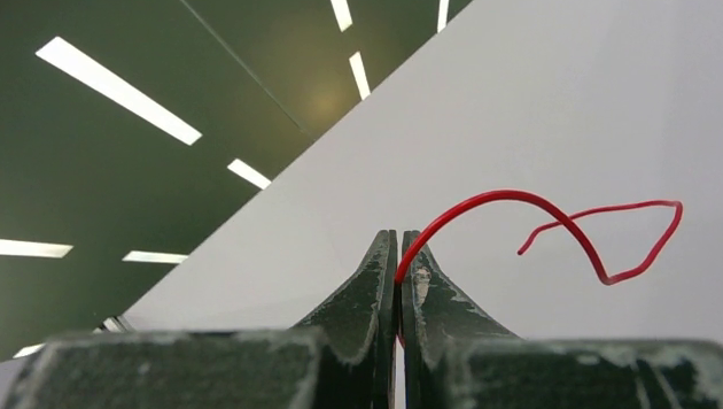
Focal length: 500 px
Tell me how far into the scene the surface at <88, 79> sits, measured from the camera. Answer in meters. roughly 1.35 meters
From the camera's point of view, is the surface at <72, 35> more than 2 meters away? no
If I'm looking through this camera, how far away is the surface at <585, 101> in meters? roughly 0.70 meters
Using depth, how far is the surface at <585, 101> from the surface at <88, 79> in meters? roughly 1.25 meters
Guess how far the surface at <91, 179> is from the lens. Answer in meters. roughly 1.62 meters
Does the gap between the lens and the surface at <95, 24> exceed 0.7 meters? yes
